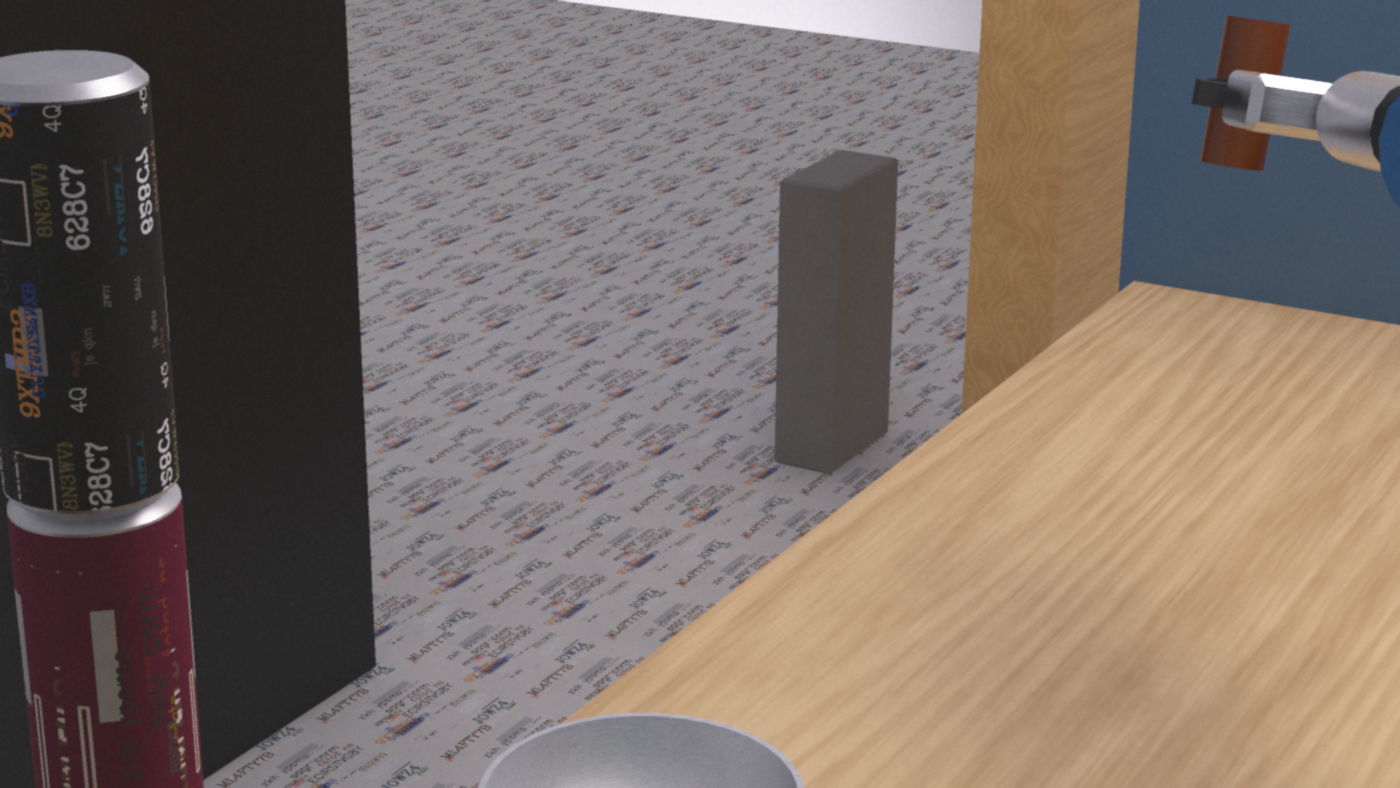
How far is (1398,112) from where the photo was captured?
37.11 inches

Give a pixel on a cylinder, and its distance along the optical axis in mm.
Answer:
[1246, 54], 1217 mm

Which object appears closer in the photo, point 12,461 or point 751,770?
point 12,461

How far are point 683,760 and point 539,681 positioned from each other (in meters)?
1.64

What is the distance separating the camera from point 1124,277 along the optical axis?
185.3 cm

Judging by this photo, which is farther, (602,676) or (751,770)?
(602,676)

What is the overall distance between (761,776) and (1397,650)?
0.40 meters

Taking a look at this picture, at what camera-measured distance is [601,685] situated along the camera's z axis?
2.70m

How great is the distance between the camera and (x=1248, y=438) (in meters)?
1.54

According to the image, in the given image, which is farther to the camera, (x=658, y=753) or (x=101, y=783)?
(x=658, y=753)

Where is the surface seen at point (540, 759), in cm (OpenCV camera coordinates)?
(-7.2, 16.5, 107.2)

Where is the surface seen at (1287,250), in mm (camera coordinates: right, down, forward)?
(439, -107, 1780)

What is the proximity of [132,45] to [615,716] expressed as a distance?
1.30 meters

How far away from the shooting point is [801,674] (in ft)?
4.04

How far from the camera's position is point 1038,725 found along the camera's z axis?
3.874 feet

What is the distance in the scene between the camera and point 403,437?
3.41 metres

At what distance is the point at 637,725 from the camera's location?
1.09 metres

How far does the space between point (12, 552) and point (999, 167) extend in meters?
1.74
